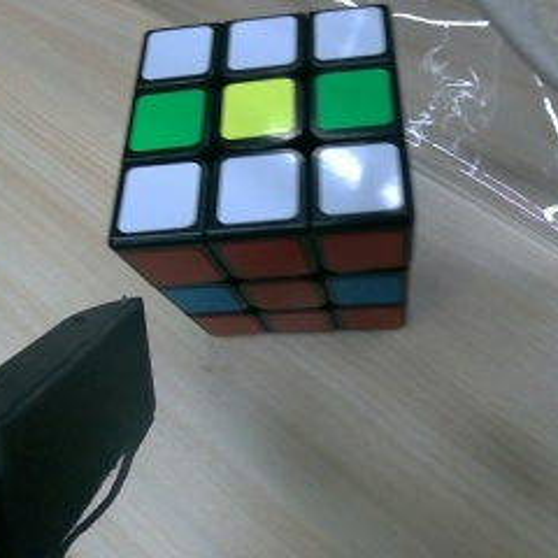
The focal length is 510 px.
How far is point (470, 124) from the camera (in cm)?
16.4
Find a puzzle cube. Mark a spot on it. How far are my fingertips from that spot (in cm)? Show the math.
Where the fingertips would meet: pixel (390, 308), depth ≈ 11.2 cm
Puzzle cube: pixel (263, 175), depth ≈ 9.4 cm
Forward = object depth - fingertip depth = 9.4 - 11.2 = -1.8 cm
Right of the fingertips ≈ -2.5 cm
Down from the fingertips ≈ -2.6 cm
Straight-line distance = √(forward² + right² + down²) = √((-1.8)² + (-2.5)² + (-2.6)²) = 4.0 cm
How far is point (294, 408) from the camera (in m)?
0.133
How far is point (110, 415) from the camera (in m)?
0.072
